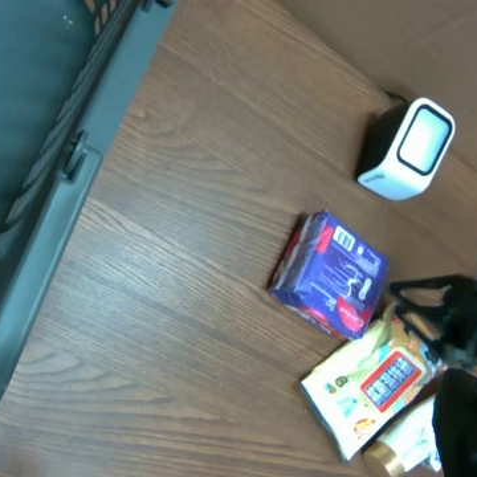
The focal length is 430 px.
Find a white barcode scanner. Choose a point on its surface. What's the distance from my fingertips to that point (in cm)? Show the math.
Where the fingertips would meet: at (196, 391), depth ≈ 9.5 cm
White barcode scanner: at (412, 133), depth ≈ 57.4 cm
Ahead = object depth − fingertip depth = 57.4 − 9.5 = 47.9 cm
Right of the fingertips ≈ 28.5 cm
Down from the fingertips ≈ -17.7 cm
Straight-line distance = √(ahead² + right² + down²) = √(47.9² + 28.5² + (-17.7)²) = 58.5 cm
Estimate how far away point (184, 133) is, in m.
0.52
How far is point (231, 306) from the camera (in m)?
0.53
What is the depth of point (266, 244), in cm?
55.9
